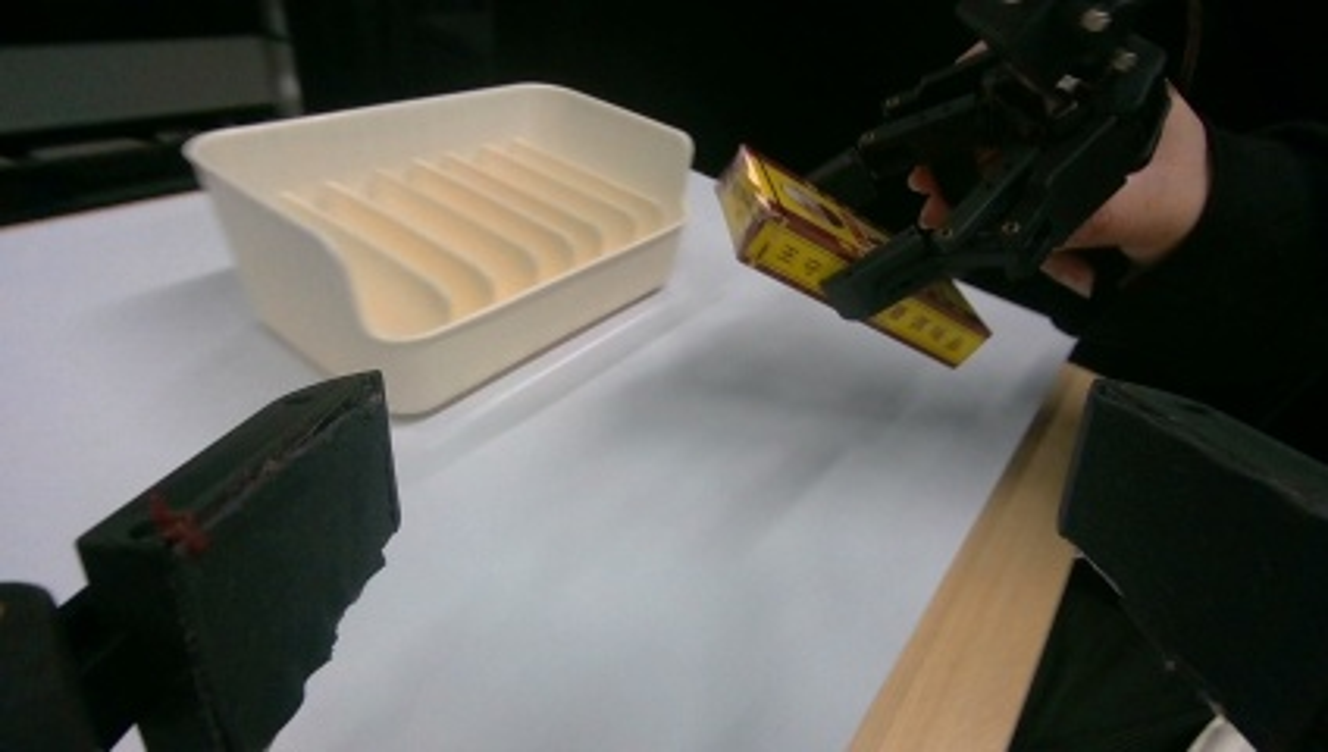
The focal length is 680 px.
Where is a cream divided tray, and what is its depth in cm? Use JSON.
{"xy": [455, 224], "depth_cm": 34.7}
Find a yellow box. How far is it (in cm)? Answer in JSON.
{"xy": [800, 236], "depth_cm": 24.7}
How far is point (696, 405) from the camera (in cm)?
35.3
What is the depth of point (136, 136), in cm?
174.8
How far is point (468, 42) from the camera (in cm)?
172.6
